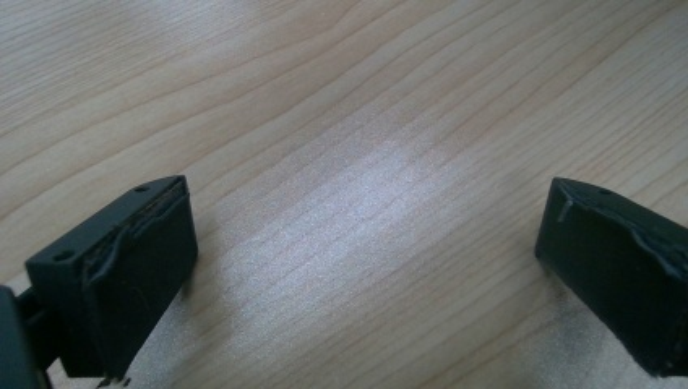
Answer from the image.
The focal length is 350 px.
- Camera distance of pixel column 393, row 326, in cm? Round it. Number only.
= 9
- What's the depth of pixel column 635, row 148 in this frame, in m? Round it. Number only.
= 0.12
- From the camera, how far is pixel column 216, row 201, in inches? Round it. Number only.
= 4
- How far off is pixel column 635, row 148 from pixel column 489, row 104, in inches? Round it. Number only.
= 2
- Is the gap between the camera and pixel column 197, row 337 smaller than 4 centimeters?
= No.
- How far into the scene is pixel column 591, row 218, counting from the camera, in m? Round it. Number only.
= 0.07
